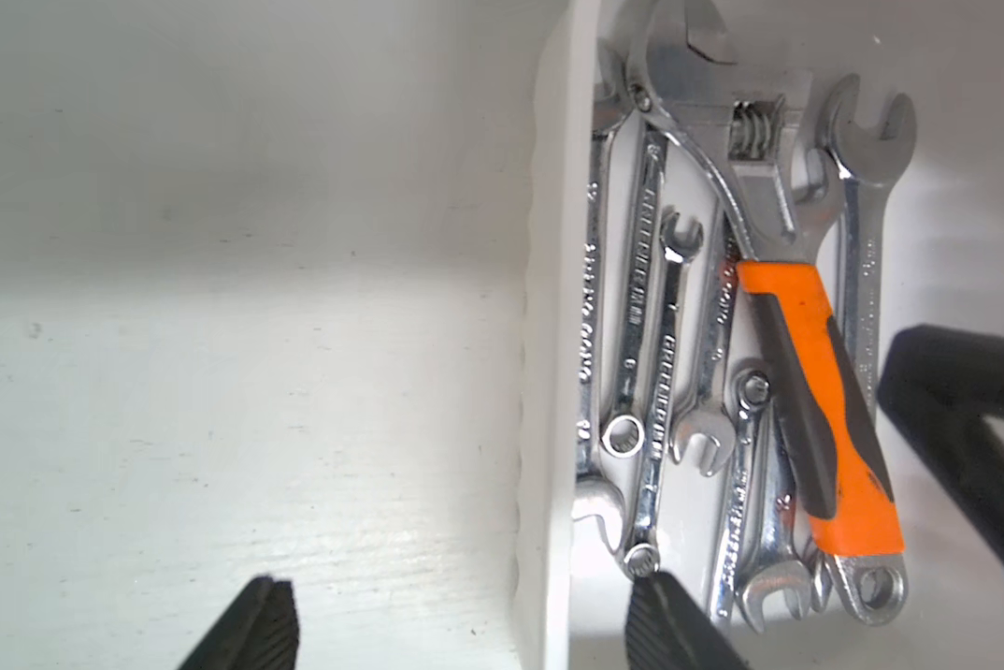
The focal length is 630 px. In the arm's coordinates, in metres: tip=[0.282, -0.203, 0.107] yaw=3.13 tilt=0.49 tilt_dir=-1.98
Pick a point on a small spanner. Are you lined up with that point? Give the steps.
Small spanner: at (623, 428)
Spot straight below the gripper: (405, 415)
Gap right in the picture ≈ 0.071 m
Gap up in the picture ≈ -0.007 m
Picture right, in the arm's axes = (cos(yaw), sin(yaw)) = (cos(3.13), sin(3.13)) = (-1.000, 0.012)
Picture up, in the arm's axes = (-sin(yaw), cos(yaw)) = (-0.012, -1.000)
Move = gap right × picture right + gap up × picture up = 0.071 × (-1.000, 0.012) + (-0.007) × (-0.012, -1.000) = (-0.071, 0.008) m
New position = tip + move = (0.282, -0.203) + (-0.071, 0.008) = (0.211, -0.195) m
Distance to move = √((-0.071)² + 0.008²) = 0.071 m
Lined up (within 0.02 m)? 0.071 ≥ 0.02, so no
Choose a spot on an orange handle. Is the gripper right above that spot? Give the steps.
Orange handle: at (824, 415)
Spot straight below the gripper: (405, 415)
Gap right in the picture ≈ 0.131 m
Gap up in the picture ≈ -0.002 m
Picture right, in the arm's axes = (cos(yaw), sin(yaw)) = (cos(3.13), sin(3.13)) = (-1.000, 0.012)
Picture up, in the arm's axes = (-sin(yaw), cos(yaw)) = (-0.012, -1.000)
Move = gap right × picture right + gap up × picture up = 0.131 × (-1.000, 0.012) + (-0.002) × (-0.012, -1.000) = (-0.131, 0.004) m
New position = tip + move = (0.282, -0.203) + (-0.131, 0.004) = (0.151, -0.199) m
Distance to move = √((-0.131)² + 0.004²) = 0.131 m
Lined up (within 0.02 m)? 0.131 ≥ 0.02, so no
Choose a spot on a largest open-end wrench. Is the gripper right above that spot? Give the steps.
Largest open-end wrench: at (705, 100)
Spot straight below the gripper: (405, 415)
Gap right in the picture ≈ 0.098 m
Gap up in the picture ≈ 0.092 m
Picture right, in the arm's axes = (cos(yaw), sin(yaw)) = (cos(3.13), sin(3.13)) = (-1.000, 0.012)
Picture up, in the arm's axes = (-sin(yaw), cos(yaw)) = (-0.012, -1.000)
Move = gap right × picture right + gap up × picture up = 0.098 × (-1.000, 0.012) + 0.092 × (-0.012, -1.000) = (-0.099, -0.091) m
New position = tip + move = (0.282, -0.203) + (-0.099, -0.091) = (0.183, -0.294) m
Distance to move = √((-0.099)² + (-0.091)²) = 0.134 m
Lined up (within 0.02 m)? 0.134 ≥ 0.02, so no
